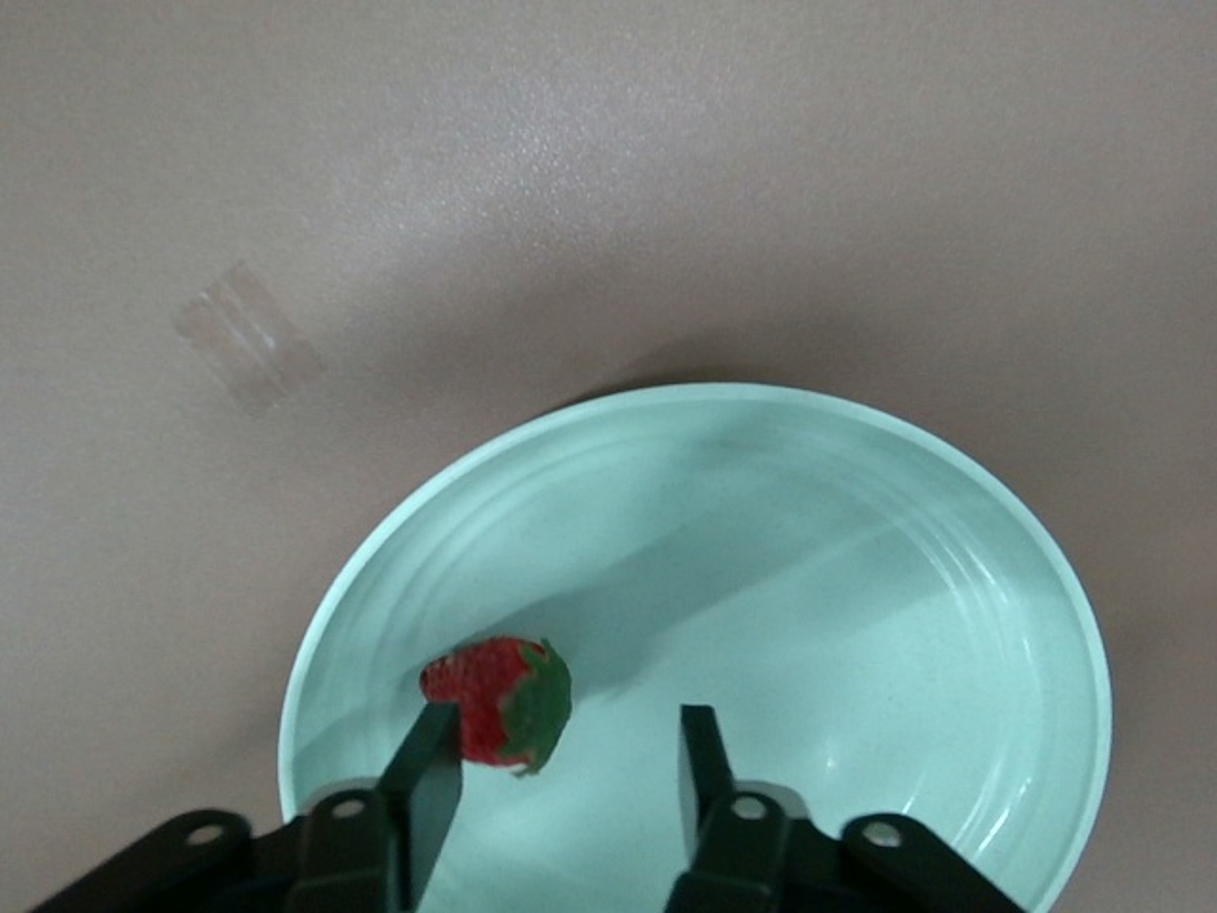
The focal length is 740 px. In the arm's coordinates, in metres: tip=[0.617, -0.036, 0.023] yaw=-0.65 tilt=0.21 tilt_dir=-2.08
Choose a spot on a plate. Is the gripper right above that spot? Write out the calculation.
Plate: at (987, 571)
Where the gripper would land: (570, 696)
Offset right in the picture ≈ 0.102 m
Offset up in the picture ≈ 0.030 m
Picture right, in the arm's axes = (cos(yaw), sin(yaw)) = (cos(-0.65), sin(-0.65)) = (0.796, -0.605)
Picture up, in the arm's axes = (-sin(yaw), cos(yaw)) = (0.605, 0.796)
Move = offset right · picture right + offset up · picture up = 0.102 · (0.796, -0.605) + 0.030 · (0.605, 0.796) = (0.099, -0.038) m
Goal = tip + move = (0.617, -0.036) + (0.099, -0.038) = (0.716, -0.074) m
Length of the move = √(0.099² + (-0.038)²) = 0.106 m
Lined up (within 0.02 m)? 0.106 ≥ 0.02, so no
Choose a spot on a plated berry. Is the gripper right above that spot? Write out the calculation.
Plated berry: at (499, 702)
Where the gripper would land: (570, 696)
Offset right in the picture ≈ -0.015 m
Offset up in the picture ≈ 0.007 m
Picture right, in the arm's axes = (cos(yaw), sin(yaw)) = (cos(-0.65), sin(-0.65)) = (0.796, -0.605)
Picture up, in the arm's axes = (-sin(yaw), cos(yaw)) = (0.605, 0.796)
Move = offset right · picture right + offset up · picture up = -0.015 · (0.796, -0.605) + 0.007 · (0.605, 0.796) = (-0.008, 0.015) m
Goal = tip + move = (0.617, -0.036) + (-0.008, 0.015) = (0.609, -0.021) m
Length of the move = √((-0.008)² + 0.015²) = 0.017 m
Lined up (within 0.02 m)? 0.017 < 0.02, so yes
